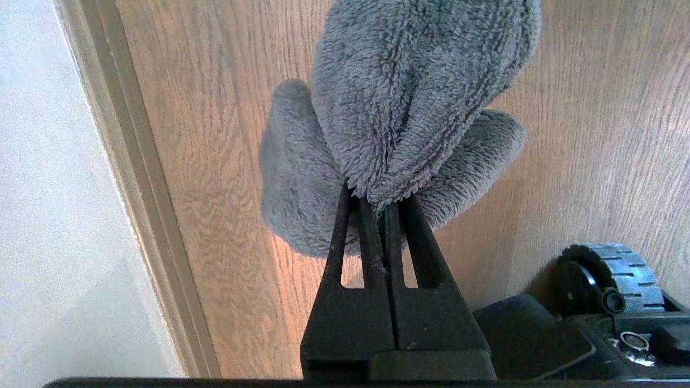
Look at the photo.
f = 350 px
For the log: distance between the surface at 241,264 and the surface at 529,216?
16.5in.

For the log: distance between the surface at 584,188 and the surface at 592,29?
7.8in.

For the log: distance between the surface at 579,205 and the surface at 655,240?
5.4in.

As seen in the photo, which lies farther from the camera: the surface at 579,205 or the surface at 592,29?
The surface at 579,205.

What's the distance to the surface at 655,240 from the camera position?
19.8in.

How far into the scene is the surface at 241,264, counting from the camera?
20.5in.

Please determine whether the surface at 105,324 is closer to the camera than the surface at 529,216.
Yes.

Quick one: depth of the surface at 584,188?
18.6in.

